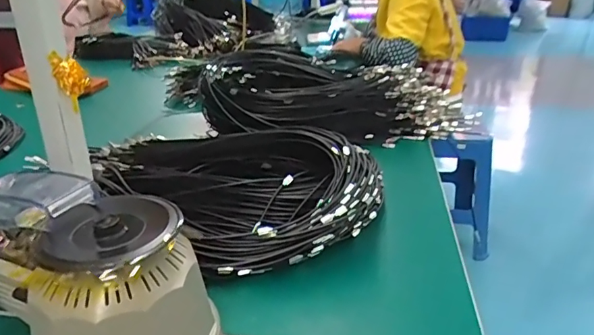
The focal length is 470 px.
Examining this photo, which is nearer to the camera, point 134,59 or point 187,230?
point 187,230

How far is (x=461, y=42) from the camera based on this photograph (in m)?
1.665

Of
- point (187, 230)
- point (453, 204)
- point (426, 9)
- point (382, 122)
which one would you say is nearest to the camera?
point (187, 230)

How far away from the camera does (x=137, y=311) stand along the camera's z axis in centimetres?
35.4

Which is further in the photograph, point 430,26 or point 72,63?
point 430,26

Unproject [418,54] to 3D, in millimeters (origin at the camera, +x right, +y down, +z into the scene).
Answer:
(401, -372, 1549)

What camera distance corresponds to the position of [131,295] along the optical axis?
1.176ft

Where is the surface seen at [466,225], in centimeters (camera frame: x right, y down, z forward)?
(62.1, 21.1, 172.2)

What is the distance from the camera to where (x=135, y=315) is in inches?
13.95

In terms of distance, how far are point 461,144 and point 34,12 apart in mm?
1395

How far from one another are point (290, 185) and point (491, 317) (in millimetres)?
1589

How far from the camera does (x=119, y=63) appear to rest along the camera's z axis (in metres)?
1.588

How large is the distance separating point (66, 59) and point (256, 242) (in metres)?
0.278

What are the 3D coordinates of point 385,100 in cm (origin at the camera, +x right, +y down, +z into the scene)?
(18.3, -13.9, 97.2)

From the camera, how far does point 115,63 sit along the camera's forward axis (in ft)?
5.198

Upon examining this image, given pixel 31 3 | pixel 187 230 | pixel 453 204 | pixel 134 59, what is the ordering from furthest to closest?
pixel 453 204, pixel 134 59, pixel 187 230, pixel 31 3

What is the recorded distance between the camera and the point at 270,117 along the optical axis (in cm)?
88.8

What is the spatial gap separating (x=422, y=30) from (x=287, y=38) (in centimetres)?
60.7

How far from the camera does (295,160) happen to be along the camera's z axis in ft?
2.458

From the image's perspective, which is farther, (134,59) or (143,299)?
(134,59)

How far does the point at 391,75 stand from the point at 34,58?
0.721 m

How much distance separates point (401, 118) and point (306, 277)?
0.485 m

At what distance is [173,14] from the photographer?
187.7 centimetres
